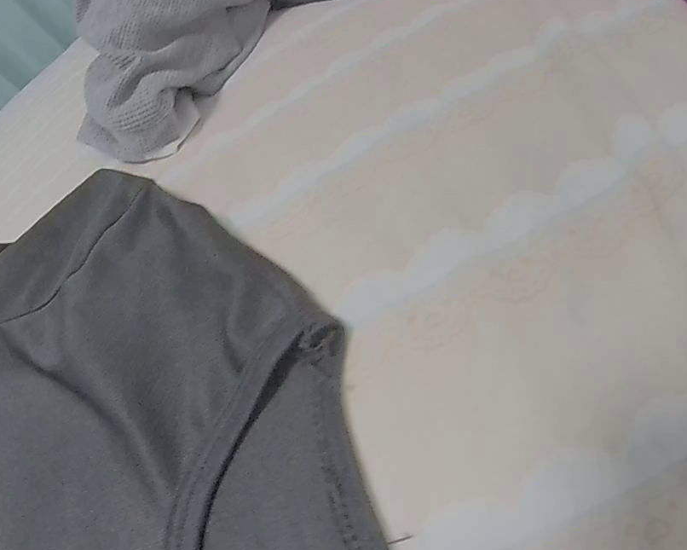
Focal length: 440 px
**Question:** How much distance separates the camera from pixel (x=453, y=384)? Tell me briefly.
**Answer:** Depth: 12.4 cm.

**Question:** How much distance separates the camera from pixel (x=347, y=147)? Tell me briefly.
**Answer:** Depth: 20.5 cm.

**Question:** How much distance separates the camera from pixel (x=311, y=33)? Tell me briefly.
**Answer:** Depth: 30.1 cm.

